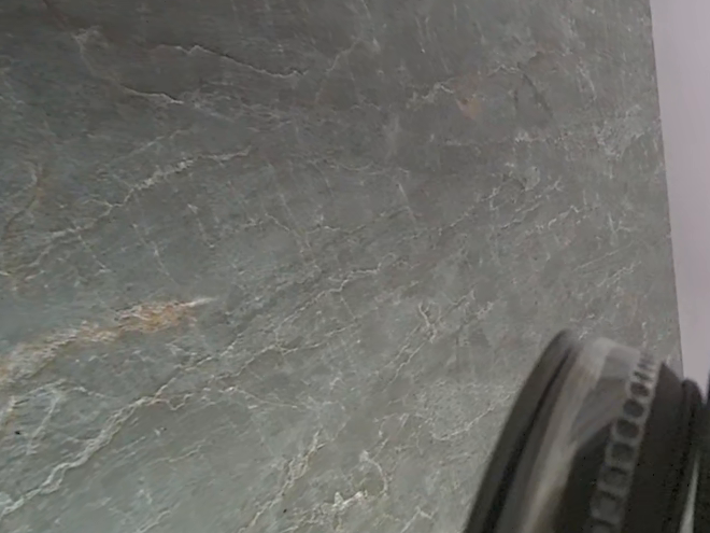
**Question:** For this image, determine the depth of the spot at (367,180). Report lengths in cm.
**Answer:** Measured from the camera, the spot at (367,180) is 42.2 centimetres away.

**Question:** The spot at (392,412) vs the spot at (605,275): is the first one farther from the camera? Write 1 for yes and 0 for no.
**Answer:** 0

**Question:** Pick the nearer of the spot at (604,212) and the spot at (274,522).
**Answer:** Of the spot at (604,212) and the spot at (274,522), the one in front from the camera's view is the spot at (274,522).

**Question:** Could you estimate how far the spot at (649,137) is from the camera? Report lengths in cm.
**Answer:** The spot at (649,137) is at a depth of 66.8 centimetres.

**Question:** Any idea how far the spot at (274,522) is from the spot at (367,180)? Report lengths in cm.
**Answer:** The actual distance between the spot at (274,522) and the spot at (367,180) is close to 17.2 centimetres.

